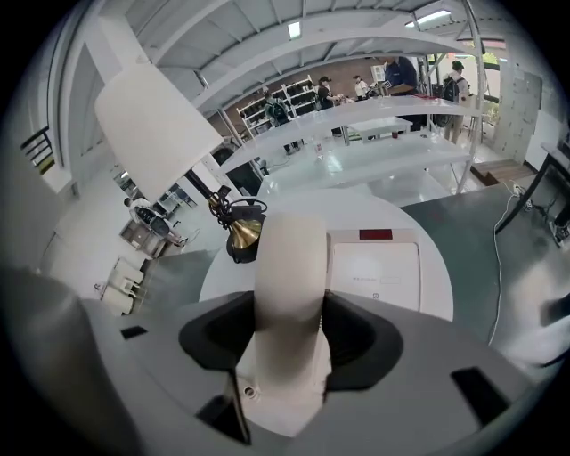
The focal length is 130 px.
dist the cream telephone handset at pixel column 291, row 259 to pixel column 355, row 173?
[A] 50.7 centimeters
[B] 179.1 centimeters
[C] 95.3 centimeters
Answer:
[C] 95.3 centimeters
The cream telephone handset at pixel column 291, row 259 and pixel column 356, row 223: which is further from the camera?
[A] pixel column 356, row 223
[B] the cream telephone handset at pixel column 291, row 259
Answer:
[A] pixel column 356, row 223
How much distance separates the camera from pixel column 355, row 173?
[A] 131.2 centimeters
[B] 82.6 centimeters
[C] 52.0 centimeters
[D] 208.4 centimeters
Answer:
[B] 82.6 centimeters
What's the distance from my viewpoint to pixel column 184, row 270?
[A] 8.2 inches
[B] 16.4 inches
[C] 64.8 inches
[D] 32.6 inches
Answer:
[C] 64.8 inches
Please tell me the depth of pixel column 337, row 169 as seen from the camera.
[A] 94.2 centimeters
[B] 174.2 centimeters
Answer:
[A] 94.2 centimeters
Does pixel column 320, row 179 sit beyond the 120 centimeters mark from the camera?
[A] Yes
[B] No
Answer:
[B] No
